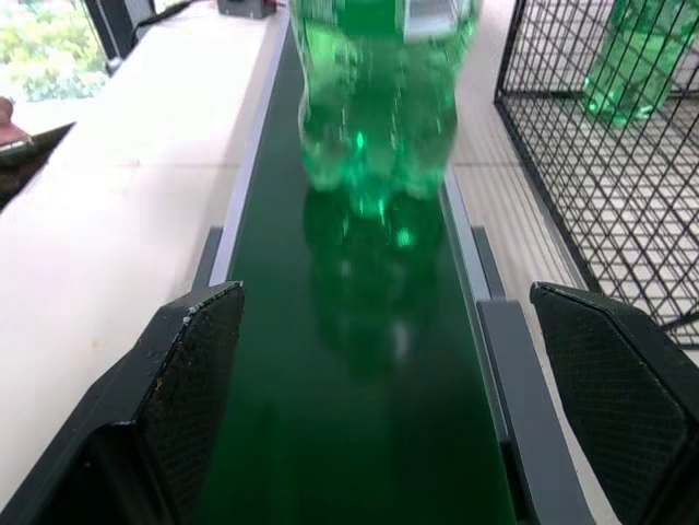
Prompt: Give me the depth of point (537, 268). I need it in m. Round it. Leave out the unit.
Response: 0.24

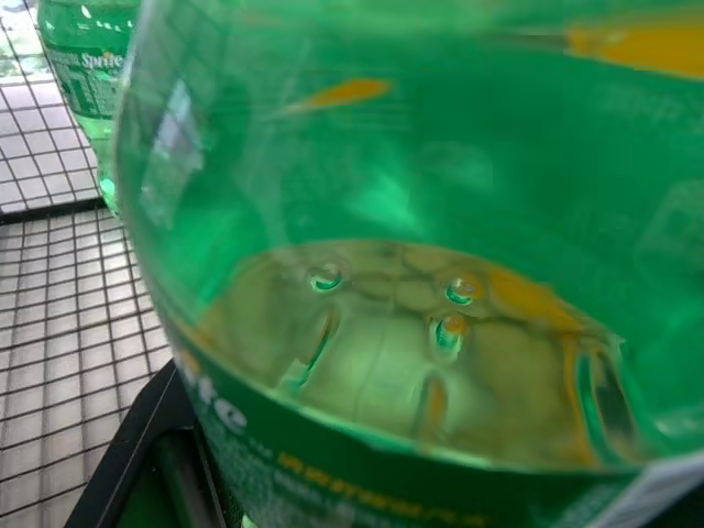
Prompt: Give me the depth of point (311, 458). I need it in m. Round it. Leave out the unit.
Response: 0.05

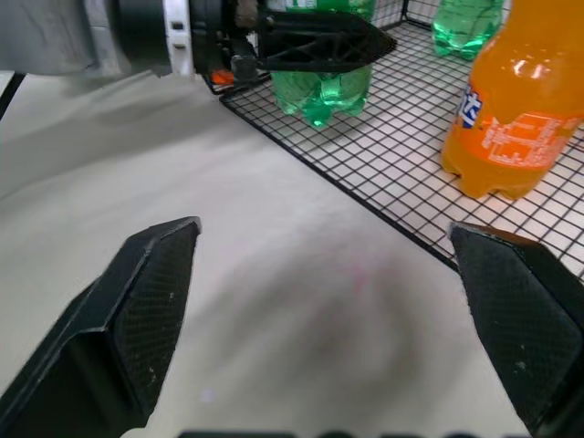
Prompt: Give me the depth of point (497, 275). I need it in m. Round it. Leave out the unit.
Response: 0.08

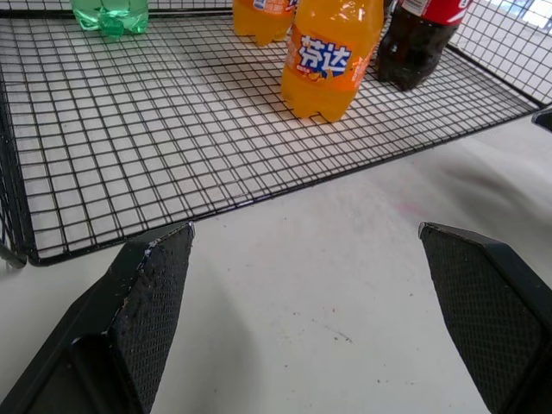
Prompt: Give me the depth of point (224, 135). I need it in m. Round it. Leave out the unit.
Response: 0.24

